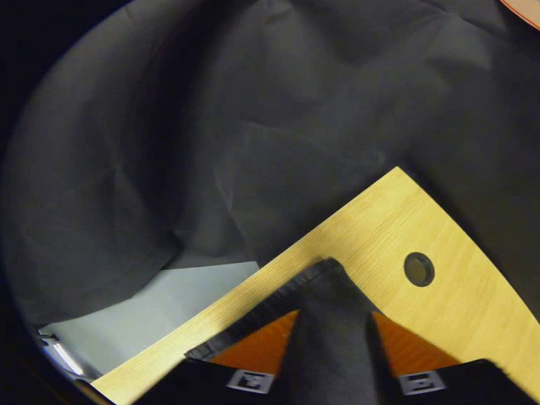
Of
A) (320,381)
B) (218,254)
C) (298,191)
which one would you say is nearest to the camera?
(320,381)

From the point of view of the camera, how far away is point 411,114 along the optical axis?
0.282 metres

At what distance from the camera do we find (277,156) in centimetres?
50.2

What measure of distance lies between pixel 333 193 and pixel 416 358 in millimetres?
448

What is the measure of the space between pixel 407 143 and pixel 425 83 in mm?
123

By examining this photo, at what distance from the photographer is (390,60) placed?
0.249m

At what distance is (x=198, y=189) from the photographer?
61.3cm

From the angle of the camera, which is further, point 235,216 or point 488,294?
point 235,216

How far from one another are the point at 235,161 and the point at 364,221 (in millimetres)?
363

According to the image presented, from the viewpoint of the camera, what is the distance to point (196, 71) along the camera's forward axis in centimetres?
34.5

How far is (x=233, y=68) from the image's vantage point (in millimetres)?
359

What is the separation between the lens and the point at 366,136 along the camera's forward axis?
368 mm

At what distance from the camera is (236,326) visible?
185 millimetres

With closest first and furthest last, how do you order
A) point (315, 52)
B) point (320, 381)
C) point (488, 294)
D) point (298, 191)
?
point (320, 381)
point (488, 294)
point (315, 52)
point (298, 191)

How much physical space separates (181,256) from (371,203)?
78.9cm

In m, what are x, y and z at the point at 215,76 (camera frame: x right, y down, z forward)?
(-0.123, -0.267, 0.366)

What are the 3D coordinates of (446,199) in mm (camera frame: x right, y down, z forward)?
(290, -11, 297)

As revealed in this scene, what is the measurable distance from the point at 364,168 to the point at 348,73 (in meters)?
0.212

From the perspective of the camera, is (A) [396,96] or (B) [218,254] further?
(B) [218,254]

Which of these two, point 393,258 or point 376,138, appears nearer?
point 393,258

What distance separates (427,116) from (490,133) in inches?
4.03

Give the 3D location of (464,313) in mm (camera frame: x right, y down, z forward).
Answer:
(255, 177, 191)

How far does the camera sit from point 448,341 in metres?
0.170
